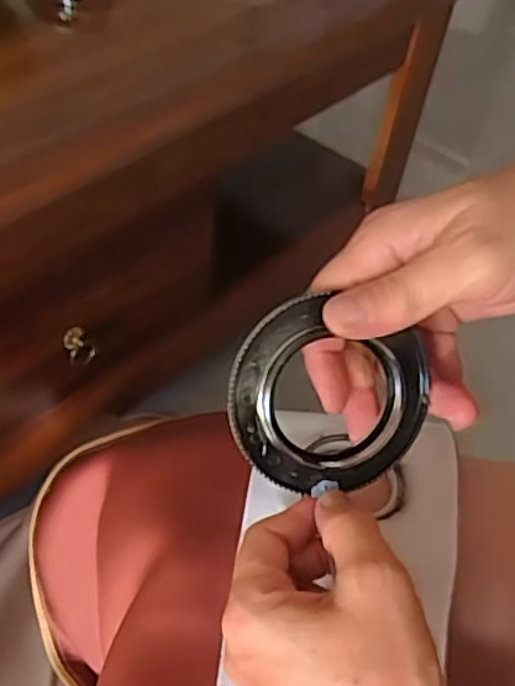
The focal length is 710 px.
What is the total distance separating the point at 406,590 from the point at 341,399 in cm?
8.3

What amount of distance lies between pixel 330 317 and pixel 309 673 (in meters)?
0.13

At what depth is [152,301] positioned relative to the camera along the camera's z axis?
0.80 metres

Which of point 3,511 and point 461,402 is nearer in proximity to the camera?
point 461,402

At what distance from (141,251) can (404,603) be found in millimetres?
565

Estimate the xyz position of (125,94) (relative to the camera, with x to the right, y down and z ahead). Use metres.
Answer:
(-0.115, -0.206, 0.659)

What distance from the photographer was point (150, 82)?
67.7 cm

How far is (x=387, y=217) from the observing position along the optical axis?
11.09 inches

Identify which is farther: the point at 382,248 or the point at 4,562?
the point at 4,562

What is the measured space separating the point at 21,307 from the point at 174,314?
0.23 meters

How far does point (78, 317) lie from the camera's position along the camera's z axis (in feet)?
2.34

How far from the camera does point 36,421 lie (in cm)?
74.5

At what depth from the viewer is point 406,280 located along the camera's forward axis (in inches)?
10.52

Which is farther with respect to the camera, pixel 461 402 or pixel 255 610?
pixel 461 402

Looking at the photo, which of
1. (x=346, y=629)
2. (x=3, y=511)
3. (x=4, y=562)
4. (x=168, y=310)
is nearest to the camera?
(x=346, y=629)

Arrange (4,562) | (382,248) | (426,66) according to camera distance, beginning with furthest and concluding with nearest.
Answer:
(426,66), (4,562), (382,248)

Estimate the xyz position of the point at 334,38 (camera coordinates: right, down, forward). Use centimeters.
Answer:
(7.3, -29.2, 78.8)

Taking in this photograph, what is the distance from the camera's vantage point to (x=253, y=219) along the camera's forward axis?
1.17 m

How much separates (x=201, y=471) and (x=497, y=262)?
0.17 meters

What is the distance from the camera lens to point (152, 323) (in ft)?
2.71

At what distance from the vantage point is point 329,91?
85.5 centimetres

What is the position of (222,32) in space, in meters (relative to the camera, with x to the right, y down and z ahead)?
(-0.036, -0.288, 0.754)

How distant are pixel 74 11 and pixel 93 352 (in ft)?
1.17
